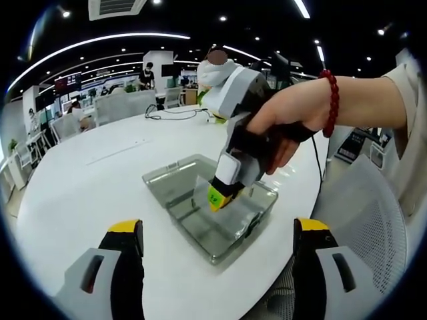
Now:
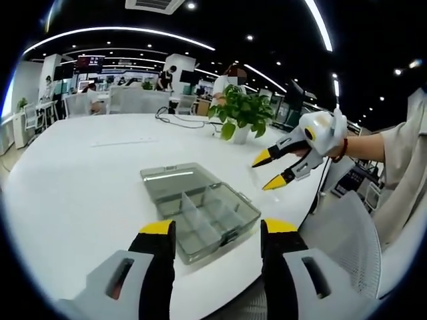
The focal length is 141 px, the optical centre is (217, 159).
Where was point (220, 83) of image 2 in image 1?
[202, 69]
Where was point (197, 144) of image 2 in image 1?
[193, 134]
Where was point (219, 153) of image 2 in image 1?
[218, 138]
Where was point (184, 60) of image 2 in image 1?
[161, 55]
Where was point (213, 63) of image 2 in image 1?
[191, 51]
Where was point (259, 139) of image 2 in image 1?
hidden
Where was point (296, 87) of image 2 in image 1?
[280, 59]
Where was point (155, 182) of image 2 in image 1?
[160, 185]
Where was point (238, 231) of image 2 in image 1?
[259, 218]
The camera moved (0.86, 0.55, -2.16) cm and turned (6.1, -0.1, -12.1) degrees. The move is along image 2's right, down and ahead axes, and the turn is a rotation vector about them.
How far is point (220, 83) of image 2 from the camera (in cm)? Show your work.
Same point in image 1: (202, 69)
Lens distortion: too large to triangulate
Estimated depth ≈ 160.0 cm
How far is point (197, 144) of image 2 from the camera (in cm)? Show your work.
Same point in image 1: (193, 134)
Lens distortion: small
Corrected for the turn = (193, 134) rotated by (-6.1, 0.1, 12.1) degrees = (198, 145)
Disparity in x = 198 − 197 = 1 px, too small to triangulate
Estimated depth ≈ 62.0 cm
